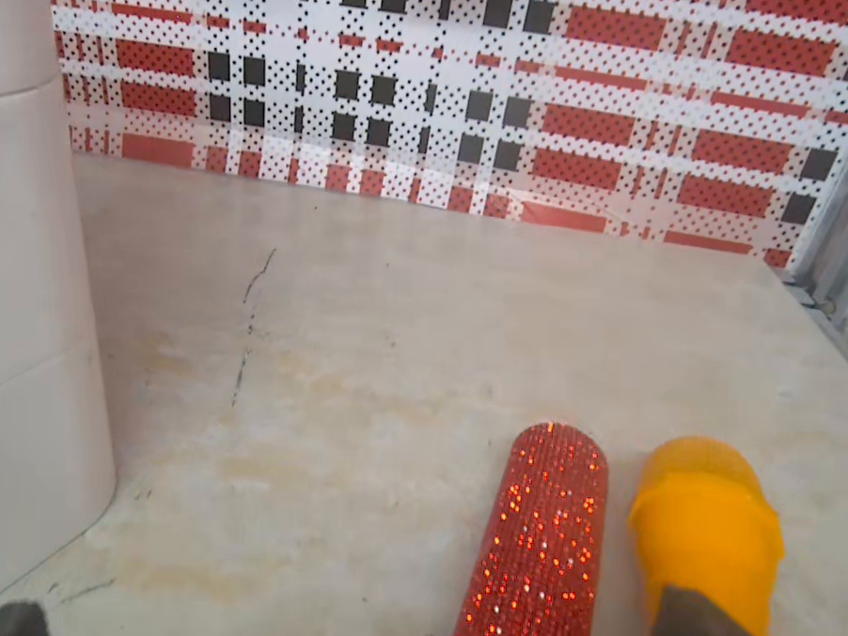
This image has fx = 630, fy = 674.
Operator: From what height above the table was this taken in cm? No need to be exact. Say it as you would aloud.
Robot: Twenty centimetres
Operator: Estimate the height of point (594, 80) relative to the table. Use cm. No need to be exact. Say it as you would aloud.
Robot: Ten centimetres
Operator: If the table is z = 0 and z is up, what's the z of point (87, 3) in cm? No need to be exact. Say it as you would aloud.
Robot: Ten centimetres
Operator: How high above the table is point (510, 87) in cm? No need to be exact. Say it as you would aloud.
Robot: Nine centimetres
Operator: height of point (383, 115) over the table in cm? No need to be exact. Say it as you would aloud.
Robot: Five centimetres
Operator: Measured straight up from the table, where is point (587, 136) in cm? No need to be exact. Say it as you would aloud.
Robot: Six centimetres
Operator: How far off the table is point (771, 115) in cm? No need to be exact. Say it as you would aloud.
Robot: Ten centimetres
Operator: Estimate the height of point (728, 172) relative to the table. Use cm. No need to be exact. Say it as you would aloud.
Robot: Five centimetres
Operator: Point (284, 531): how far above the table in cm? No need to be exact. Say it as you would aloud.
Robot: Zero centimetres
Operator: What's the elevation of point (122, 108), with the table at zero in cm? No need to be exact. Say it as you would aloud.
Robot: Two centimetres
